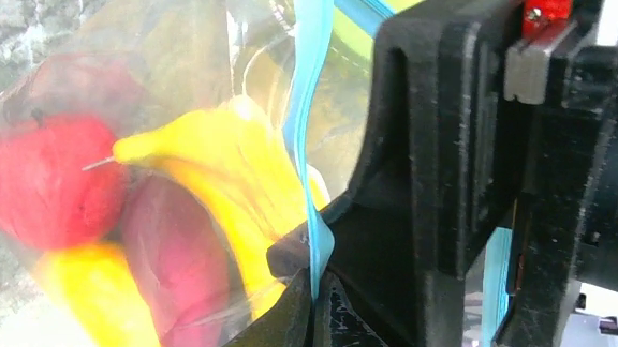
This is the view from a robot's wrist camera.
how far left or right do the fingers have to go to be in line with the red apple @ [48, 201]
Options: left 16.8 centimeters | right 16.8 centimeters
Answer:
left 16.8 centimeters
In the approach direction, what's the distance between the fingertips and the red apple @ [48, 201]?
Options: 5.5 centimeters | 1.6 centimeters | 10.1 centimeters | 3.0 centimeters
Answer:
10.1 centimeters
